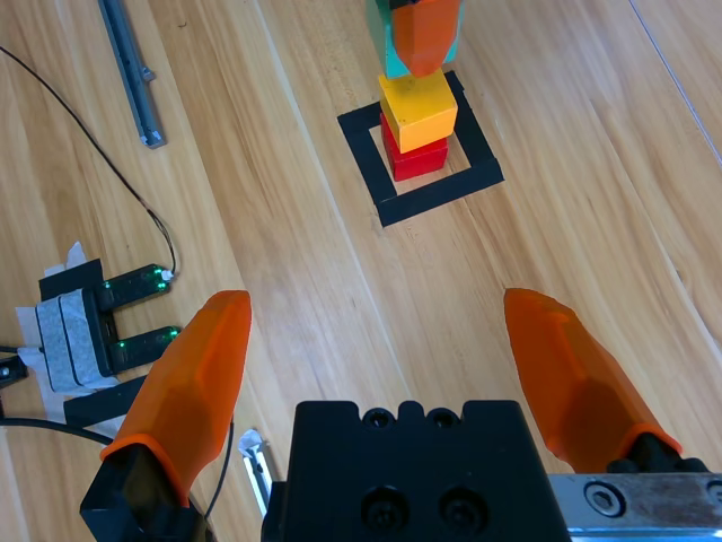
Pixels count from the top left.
Q1. Next, the distance between the metal rail at <125, 67> and point <130, 281>. In centimeters, please. Just the number.
A1. 18.5

Q2. So is the metal rail at <125, 67> further from the camera than 20 cm, would you say? True or false?
A2. true

Q3. distance camera point <115, 308>
In centimeters, please. Just the number.
A3. 34.8

Q4. Assess if point <130, 281> is at a larger distance from the camera than point <580, 519>. True or false?
A4. true

Q5. Camera distance of point <52, 314>? In centimeters, please. Just the number.
A5. 34.2

